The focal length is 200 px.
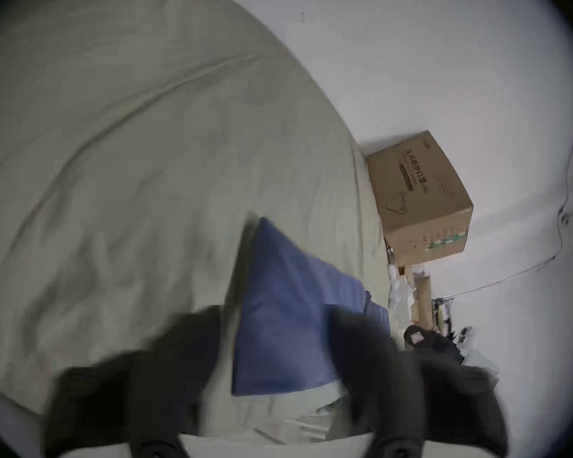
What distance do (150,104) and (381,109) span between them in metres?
1.18

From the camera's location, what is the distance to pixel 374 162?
1.16 m

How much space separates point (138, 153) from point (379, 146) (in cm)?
133.8

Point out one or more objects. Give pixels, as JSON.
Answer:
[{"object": "shirt", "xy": [277, 276]}]

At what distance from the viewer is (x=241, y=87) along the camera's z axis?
9.74 inches

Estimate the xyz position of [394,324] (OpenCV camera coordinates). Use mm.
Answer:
(460, 405, 708)

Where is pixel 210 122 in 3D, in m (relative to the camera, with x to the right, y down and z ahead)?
(-0.078, -0.112, 0.179)

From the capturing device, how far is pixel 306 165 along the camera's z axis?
339 millimetres

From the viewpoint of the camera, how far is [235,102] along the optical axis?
8.82 inches

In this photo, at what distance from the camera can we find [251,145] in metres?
0.23

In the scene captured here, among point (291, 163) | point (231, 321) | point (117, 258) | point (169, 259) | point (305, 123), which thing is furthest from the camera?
point (305, 123)

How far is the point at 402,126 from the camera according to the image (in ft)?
3.22

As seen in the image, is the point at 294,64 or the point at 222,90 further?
the point at 294,64

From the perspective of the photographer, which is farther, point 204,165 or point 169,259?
point 204,165

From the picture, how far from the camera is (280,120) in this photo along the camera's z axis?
0.31m

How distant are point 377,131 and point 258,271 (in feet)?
4.07

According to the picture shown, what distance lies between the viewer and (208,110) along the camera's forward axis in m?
0.18

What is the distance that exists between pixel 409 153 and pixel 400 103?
30.9cm
